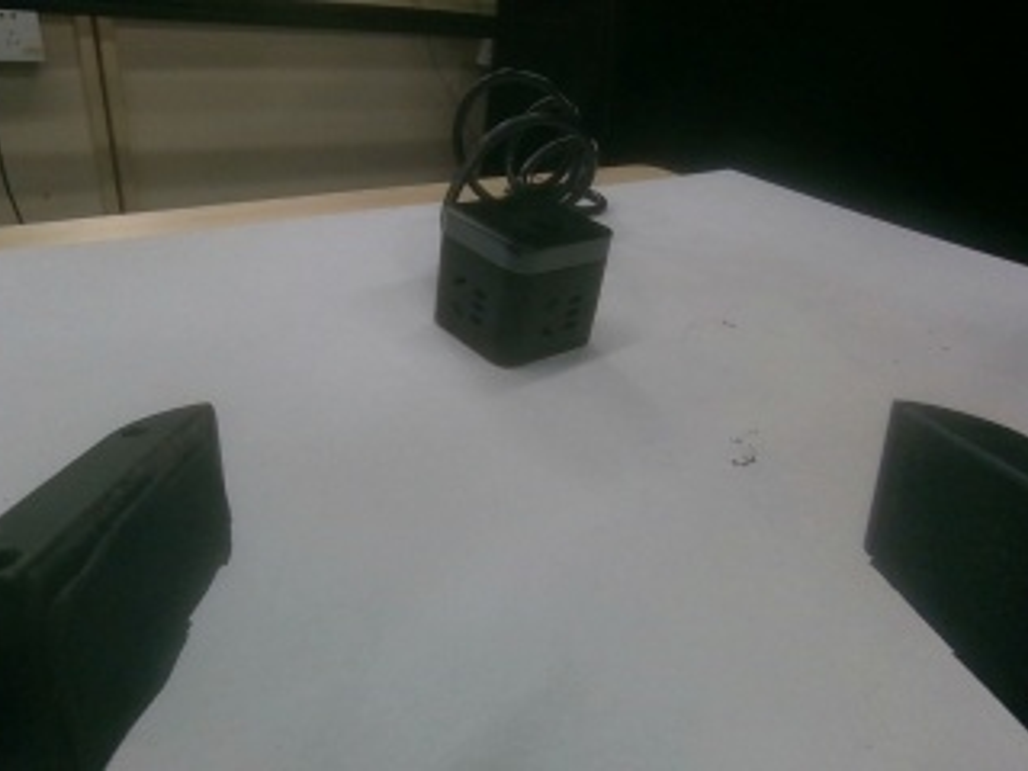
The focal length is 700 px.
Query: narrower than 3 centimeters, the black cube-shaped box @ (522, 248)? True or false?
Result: False.
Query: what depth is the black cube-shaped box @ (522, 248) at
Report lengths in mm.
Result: 283
